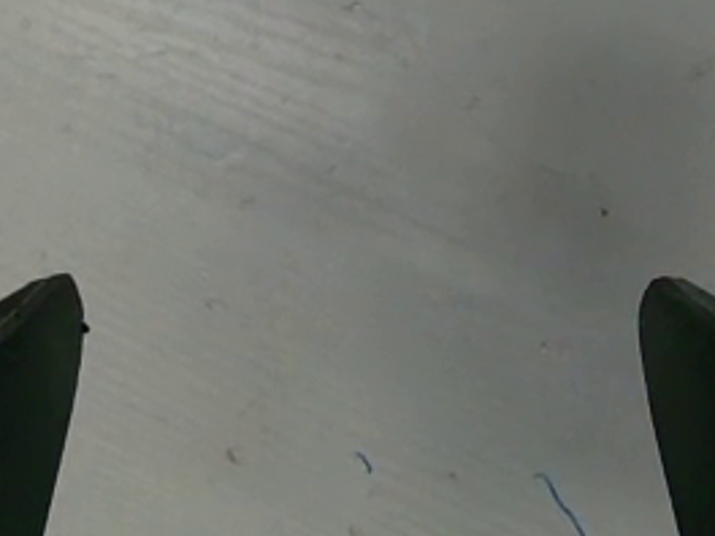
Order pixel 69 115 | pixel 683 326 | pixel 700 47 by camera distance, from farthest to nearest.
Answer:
pixel 69 115
pixel 700 47
pixel 683 326

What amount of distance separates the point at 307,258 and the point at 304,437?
41 mm

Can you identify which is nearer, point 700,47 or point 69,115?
point 700,47

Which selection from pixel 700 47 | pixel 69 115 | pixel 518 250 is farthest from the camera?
pixel 69 115

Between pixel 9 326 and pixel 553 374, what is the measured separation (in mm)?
122

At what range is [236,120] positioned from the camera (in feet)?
0.711

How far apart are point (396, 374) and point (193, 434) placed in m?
0.052

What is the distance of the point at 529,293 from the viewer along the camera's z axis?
0.690 feet

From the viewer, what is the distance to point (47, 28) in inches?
8.78

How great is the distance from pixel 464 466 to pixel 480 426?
10 millimetres

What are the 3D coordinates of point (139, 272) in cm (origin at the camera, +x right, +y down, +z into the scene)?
(-4.8, 0.1, 23.6)

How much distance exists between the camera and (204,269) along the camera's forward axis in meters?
0.231

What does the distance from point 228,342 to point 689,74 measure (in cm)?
11.1

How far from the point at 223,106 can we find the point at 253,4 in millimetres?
22

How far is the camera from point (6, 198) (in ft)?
0.788

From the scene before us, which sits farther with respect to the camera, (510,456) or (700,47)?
(510,456)

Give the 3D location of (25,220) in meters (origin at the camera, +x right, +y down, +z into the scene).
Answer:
(-0.075, -0.011, 0.240)

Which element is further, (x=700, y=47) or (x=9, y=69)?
(x=9, y=69)

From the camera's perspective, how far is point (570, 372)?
21.3cm

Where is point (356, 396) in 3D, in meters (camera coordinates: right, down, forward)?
(0.000, 0.027, 0.230)

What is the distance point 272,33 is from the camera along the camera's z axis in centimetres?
20.8

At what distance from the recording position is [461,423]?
22.4 cm

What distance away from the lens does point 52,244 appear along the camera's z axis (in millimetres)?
241
